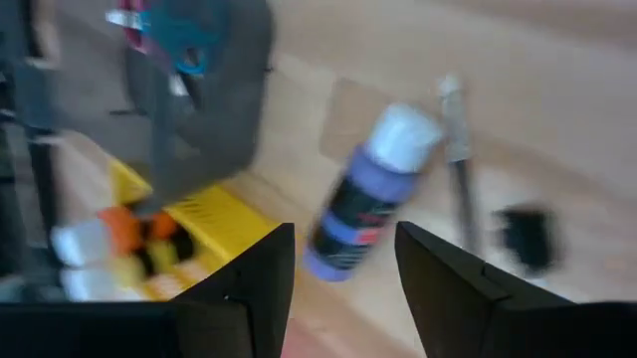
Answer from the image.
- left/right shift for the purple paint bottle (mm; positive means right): 15
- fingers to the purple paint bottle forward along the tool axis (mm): 41
